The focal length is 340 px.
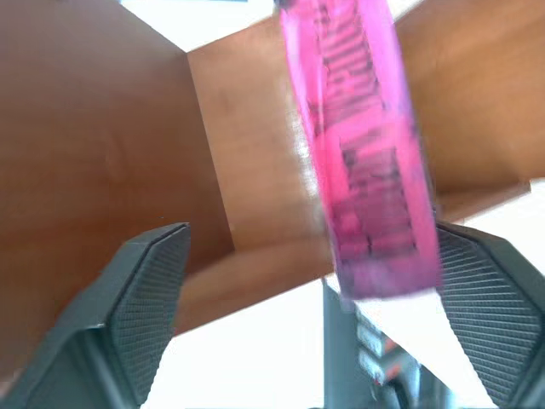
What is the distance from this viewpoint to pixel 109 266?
0.072m

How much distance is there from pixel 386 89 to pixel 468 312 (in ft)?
0.186

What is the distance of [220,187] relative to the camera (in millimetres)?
249

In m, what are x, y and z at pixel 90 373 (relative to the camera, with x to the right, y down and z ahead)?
(-0.032, 0.030, 0.059)

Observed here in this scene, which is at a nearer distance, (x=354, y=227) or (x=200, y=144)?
(x=354, y=227)

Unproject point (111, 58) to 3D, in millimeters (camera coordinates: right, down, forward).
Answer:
(-85, -78, 176)

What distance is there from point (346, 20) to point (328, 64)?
0.42 inches

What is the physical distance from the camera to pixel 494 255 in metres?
0.072

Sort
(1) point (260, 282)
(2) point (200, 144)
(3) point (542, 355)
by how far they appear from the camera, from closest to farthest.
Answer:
(3) point (542, 355) → (1) point (260, 282) → (2) point (200, 144)

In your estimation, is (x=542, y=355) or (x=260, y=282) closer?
(x=542, y=355)

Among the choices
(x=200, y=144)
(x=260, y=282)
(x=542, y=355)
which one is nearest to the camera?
(x=542, y=355)

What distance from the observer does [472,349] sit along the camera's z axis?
0.261ft

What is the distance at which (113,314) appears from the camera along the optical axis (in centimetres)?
6.0

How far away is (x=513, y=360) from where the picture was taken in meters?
0.066

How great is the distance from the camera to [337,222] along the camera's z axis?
0.272 feet

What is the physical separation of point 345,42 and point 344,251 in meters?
0.051

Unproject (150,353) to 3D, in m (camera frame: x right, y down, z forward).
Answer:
(-0.027, 0.033, 0.074)

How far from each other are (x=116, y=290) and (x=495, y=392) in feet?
0.271

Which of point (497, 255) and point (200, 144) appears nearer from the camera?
point (497, 255)

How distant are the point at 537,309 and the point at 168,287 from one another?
3.11 inches

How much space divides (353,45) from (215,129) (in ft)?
0.585

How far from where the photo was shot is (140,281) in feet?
0.227

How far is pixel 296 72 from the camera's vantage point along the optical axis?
8.5 centimetres
